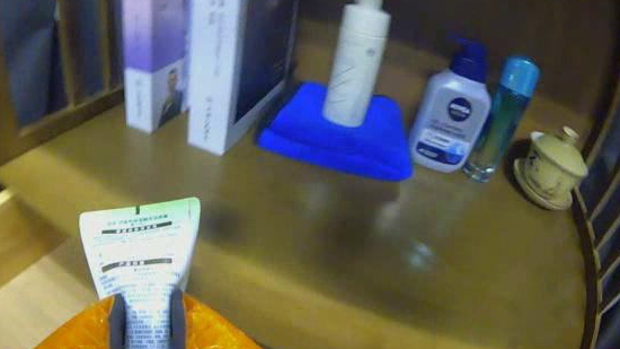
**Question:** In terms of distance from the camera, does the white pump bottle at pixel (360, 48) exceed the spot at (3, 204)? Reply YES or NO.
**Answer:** YES

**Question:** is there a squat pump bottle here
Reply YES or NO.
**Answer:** YES

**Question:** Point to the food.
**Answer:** I can't see the food here.

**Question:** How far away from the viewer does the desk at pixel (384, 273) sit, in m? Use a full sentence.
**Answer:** Along the camera's viewing axis, the desk at pixel (384, 273) is 0.225 meters out.

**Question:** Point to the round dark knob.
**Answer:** I don't see a round dark knob.

